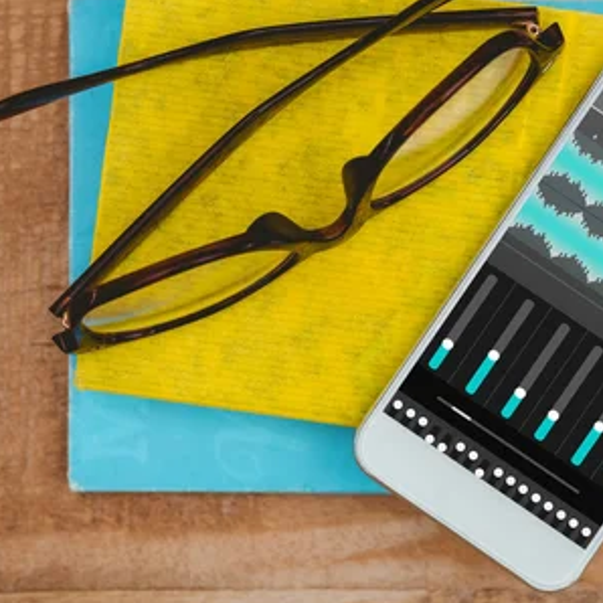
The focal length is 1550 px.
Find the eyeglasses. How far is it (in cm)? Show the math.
Location: (363, 175)
Endpoints: (51, 308), (553, 25)
Size in the image = sqrt((553 - 51)^2 + (308 - 25)^2) = 576 px
True size ≈ 13.9 cm
Distance from the camera = focal length * true size / size in the image = 1550 * 13.9 / 576 = 37.4 cm
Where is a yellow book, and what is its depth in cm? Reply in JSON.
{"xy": [399, 247], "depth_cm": 39.0}
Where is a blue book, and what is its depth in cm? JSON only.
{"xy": [324, 450], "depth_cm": 39.3}
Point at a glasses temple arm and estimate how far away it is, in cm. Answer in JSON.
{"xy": [231, 43], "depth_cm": 37.3}
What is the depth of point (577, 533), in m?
0.385
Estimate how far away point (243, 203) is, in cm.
39.0
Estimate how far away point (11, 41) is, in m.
0.395
